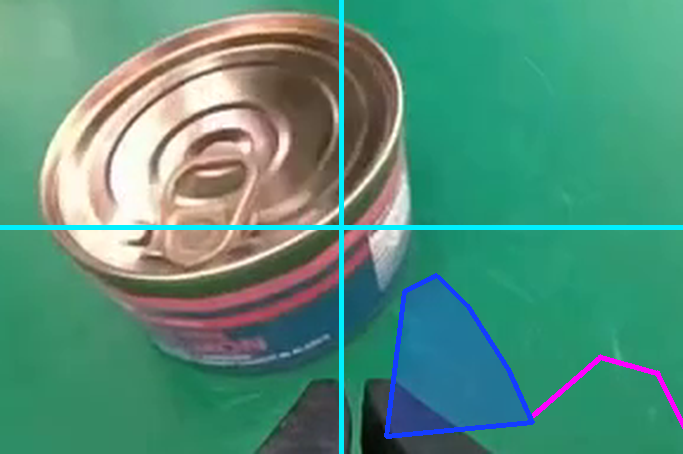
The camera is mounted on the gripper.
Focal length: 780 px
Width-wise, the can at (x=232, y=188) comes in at 3.1 inches.
